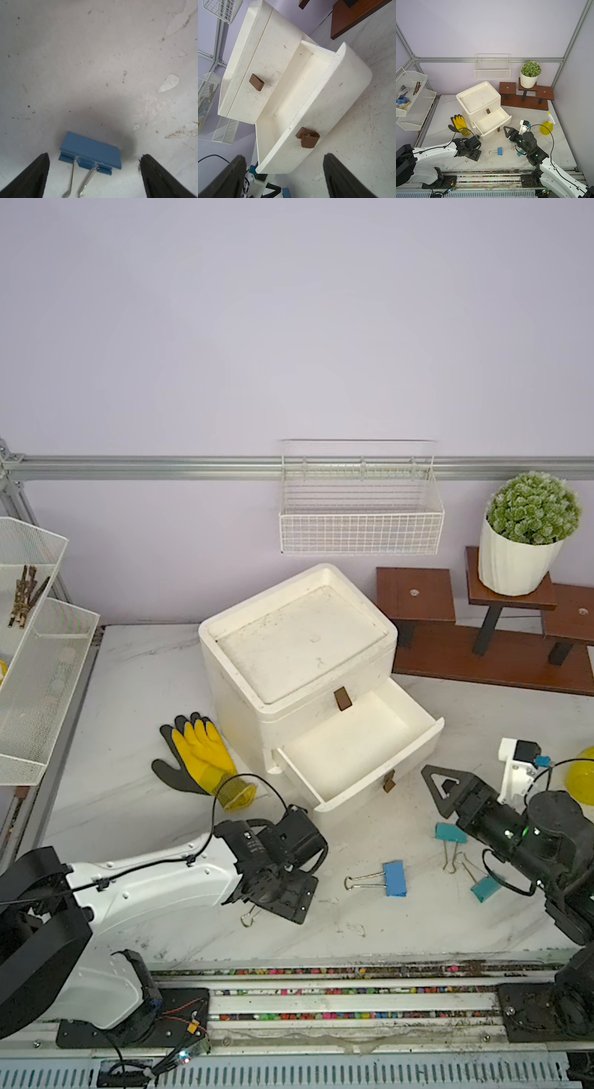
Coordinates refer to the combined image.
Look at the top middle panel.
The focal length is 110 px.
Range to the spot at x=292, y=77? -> about 32.4 cm
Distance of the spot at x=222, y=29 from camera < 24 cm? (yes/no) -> no
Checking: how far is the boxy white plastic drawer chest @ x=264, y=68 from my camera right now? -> about 24.0 cm
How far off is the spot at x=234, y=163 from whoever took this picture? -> about 7.6 cm
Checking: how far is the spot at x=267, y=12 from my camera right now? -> about 19.9 cm
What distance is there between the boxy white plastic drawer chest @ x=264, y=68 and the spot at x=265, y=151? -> about 17.9 cm
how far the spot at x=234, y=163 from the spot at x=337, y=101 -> about 15.6 cm
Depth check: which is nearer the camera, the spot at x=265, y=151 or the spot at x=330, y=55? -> the spot at x=330, y=55
